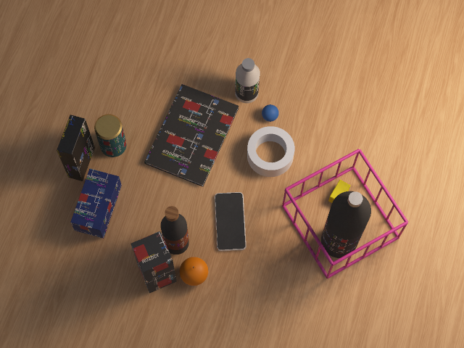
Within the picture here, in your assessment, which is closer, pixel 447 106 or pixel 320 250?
pixel 320 250

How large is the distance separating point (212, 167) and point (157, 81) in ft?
0.90

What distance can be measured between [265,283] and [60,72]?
0.76 meters

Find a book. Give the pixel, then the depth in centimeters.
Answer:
[191, 135], 240.4 centimeters

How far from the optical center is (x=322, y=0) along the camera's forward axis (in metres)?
2.56

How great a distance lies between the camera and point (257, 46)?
8.231ft

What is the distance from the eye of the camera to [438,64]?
2494mm

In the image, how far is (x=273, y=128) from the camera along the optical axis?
7.795ft

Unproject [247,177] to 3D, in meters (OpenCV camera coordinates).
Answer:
(0.038, 0.010, 2.381)

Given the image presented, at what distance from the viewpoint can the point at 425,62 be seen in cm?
249.6

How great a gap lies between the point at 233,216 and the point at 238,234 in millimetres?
48

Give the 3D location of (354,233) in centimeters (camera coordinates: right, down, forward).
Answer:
(27.0, 13.0, 212.4)

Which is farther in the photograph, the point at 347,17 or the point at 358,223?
the point at 347,17

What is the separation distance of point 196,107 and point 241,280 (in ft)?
1.50

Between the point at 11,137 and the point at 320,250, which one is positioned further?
the point at 11,137

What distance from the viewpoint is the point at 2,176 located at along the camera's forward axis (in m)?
2.38

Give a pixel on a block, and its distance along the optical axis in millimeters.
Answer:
(339,189), 2335 millimeters

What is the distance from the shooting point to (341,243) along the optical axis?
219.8 cm

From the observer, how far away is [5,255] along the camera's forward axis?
90.85 inches
